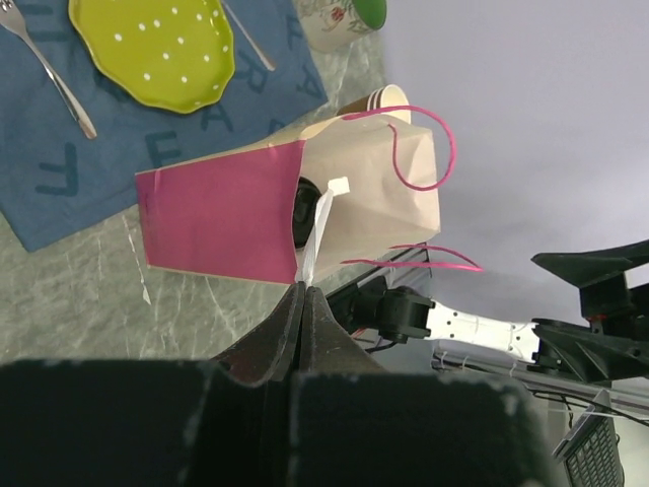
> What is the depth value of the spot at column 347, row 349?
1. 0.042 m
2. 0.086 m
2.
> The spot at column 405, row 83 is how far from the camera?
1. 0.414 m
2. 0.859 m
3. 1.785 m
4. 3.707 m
2.
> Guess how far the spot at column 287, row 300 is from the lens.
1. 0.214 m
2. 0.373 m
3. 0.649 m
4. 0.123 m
4.
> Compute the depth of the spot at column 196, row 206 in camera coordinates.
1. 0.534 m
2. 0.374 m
2.
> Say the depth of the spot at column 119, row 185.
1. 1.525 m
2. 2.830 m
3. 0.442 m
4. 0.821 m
3.
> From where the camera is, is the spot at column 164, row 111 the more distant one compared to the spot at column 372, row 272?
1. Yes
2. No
2.
